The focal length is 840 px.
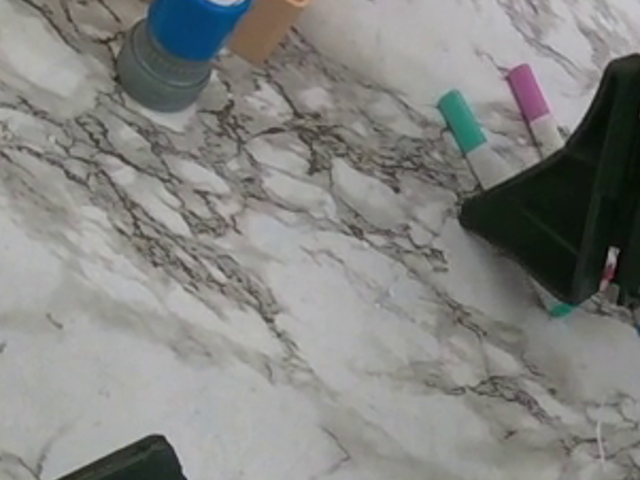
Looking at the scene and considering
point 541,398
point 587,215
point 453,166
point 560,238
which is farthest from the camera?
point 453,166

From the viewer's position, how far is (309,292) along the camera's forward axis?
342 mm

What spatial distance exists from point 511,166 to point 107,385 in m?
0.233

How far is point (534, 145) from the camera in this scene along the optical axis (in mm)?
440

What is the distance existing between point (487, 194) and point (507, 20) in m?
0.144

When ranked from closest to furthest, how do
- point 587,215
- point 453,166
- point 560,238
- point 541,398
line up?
point 587,215, point 560,238, point 541,398, point 453,166

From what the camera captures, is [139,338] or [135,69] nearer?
[139,338]

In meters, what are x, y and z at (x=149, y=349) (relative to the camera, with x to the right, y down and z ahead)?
(-0.059, 0.039, 0.303)

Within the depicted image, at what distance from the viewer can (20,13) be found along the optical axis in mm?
334

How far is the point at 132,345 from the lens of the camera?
11.87 inches

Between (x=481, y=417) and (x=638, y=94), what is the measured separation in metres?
0.152

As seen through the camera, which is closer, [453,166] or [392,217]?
[392,217]

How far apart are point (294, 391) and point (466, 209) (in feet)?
0.401

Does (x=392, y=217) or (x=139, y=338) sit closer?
(x=139, y=338)

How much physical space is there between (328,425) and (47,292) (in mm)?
110

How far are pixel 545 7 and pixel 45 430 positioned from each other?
36.4 cm

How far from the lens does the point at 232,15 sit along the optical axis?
30.1 cm

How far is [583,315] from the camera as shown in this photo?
0.410m

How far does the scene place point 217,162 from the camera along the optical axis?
34.7 centimetres

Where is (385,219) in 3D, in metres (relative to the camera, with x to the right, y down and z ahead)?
(0.030, -0.009, 0.375)

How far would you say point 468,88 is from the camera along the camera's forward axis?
1.422ft

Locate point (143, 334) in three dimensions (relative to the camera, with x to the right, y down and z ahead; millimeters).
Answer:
(-61, 34, 305)

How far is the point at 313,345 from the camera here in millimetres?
334
